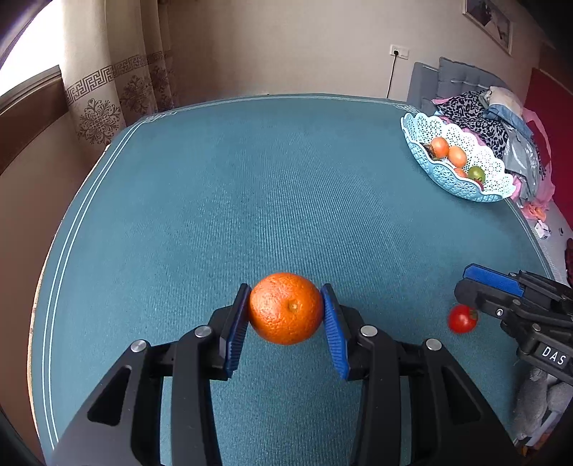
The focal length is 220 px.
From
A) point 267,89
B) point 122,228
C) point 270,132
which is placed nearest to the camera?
point 122,228

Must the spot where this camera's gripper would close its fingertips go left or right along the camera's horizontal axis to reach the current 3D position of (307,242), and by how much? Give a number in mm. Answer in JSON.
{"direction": "right", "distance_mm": 21}

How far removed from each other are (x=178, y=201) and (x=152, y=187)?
0.054 meters

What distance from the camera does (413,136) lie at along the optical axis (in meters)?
0.300

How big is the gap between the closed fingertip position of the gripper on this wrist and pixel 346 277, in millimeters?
68

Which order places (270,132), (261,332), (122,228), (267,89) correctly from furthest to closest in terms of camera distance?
(267,89) > (270,132) > (122,228) > (261,332)

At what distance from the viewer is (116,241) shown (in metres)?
0.184

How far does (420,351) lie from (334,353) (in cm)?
3.6

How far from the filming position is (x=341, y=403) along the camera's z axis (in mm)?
115

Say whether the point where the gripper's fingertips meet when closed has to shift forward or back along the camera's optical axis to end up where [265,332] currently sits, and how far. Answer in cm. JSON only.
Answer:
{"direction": "back", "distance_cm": 3.2}

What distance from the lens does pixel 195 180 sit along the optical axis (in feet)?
0.794

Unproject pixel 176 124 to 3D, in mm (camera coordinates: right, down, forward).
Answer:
(-207, -213, 349)

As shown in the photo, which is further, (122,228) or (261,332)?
(122,228)

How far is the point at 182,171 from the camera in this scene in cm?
25.3

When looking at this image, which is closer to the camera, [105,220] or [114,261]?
[114,261]

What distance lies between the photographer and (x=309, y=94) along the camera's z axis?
470mm

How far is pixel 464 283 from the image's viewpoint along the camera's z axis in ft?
0.355

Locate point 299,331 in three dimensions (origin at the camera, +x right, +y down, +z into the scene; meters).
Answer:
(0.007, 0.045, 0.097)

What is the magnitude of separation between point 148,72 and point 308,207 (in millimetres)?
965

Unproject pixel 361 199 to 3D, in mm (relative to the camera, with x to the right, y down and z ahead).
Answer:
(86, -39, 232)

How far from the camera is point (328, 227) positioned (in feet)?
0.678

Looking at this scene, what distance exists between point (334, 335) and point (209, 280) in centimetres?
11.8

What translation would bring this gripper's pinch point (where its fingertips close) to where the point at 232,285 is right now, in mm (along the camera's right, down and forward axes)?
(-40, 5, 37)

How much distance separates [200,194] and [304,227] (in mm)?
118

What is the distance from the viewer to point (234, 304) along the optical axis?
0.098 metres

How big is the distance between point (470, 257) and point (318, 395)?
0.219 m

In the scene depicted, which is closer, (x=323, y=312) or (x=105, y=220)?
(x=323, y=312)
